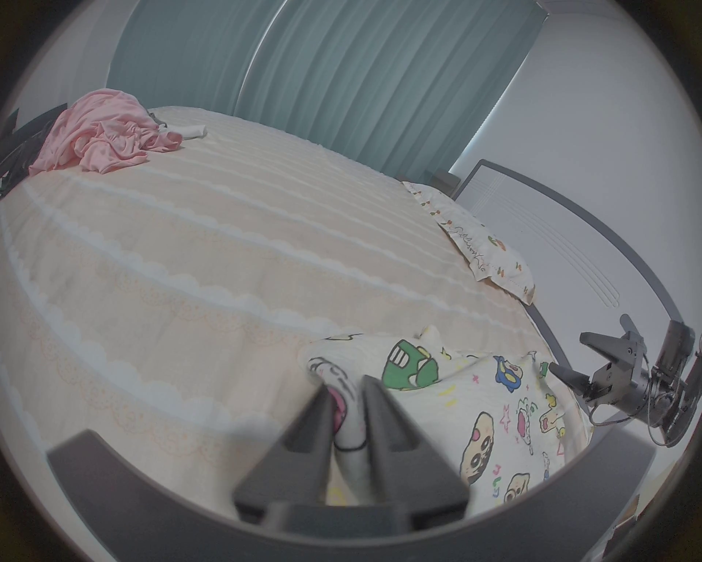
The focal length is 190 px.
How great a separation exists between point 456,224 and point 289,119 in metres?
1.27

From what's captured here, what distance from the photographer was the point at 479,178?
0.97 metres

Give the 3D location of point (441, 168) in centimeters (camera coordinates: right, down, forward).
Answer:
(76.5, -94.1, 134.6)

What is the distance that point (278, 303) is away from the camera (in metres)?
0.14

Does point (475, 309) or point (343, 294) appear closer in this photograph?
point (343, 294)

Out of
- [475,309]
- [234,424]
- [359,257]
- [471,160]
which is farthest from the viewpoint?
[471,160]

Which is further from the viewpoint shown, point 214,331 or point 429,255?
point 429,255

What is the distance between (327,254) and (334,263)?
1.5cm

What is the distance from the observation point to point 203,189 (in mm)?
196

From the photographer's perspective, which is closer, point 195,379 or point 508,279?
point 195,379

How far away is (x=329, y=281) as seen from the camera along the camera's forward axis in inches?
7.34

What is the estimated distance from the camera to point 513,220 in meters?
0.71

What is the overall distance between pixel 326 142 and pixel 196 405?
4.954 feet

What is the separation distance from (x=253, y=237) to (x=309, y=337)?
4.69 inches

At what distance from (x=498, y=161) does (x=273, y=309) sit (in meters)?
1.43

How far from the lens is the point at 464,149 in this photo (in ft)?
3.90

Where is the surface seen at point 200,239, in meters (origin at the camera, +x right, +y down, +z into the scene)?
(-0.137, -0.038, 0.144)

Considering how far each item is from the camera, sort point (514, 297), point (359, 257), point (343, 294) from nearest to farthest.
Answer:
1. point (343, 294)
2. point (359, 257)
3. point (514, 297)

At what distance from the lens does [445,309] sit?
0.25 meters

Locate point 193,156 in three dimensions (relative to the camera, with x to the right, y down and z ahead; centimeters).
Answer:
(-29.3, -23.4, 25.1)

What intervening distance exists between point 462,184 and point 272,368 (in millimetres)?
1510

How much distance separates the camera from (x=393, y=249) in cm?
31.0

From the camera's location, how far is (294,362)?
0.382 ft
